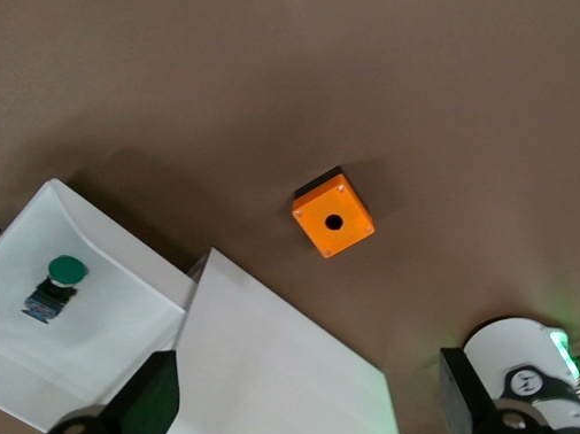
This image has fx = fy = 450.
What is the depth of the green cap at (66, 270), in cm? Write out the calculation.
Physical size ≈ 3.6 cm
Endpoints: (55, 259), (77, 281)
Size in the image = √((77 − 55)² + (281 − 259)²) = 31 px
Distance from the camera = focal length × physical size ÷ size in the image = 450 × 3.6 ÷ 31 = 52.3 cm
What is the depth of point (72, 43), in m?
0.50
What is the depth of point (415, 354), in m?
0.72
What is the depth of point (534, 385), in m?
0.58
